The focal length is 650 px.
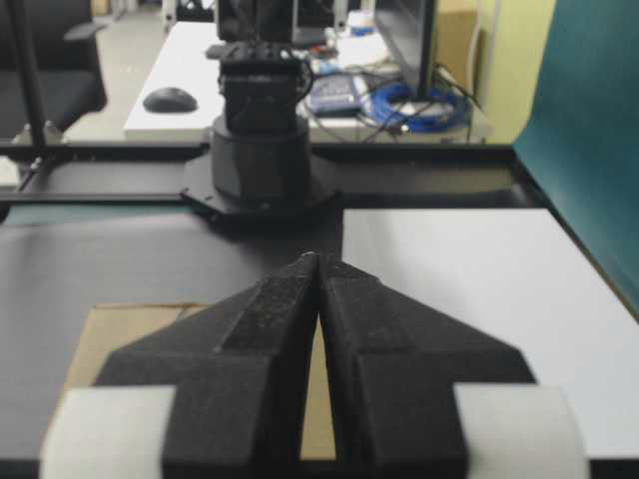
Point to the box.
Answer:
(120, 334)

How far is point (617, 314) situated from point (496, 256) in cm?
9.1

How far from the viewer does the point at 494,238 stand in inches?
19.69

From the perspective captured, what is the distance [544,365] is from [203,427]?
0.339 meters

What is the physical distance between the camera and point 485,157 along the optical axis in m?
0.661

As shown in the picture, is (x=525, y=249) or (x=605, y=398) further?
(x=525, y=249)

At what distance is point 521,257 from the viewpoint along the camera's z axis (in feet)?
1.561

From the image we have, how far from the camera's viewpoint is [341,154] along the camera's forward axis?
0.650 meters

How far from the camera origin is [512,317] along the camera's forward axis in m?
0.411

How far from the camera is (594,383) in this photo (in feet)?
1.185

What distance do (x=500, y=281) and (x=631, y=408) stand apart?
0.126 m

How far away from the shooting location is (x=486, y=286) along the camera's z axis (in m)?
0.440

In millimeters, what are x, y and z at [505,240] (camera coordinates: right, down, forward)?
(145, -6, 496)

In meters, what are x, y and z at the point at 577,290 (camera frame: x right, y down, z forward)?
(0.178, 0.029, 0.441)

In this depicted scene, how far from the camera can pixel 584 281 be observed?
0.451 metres
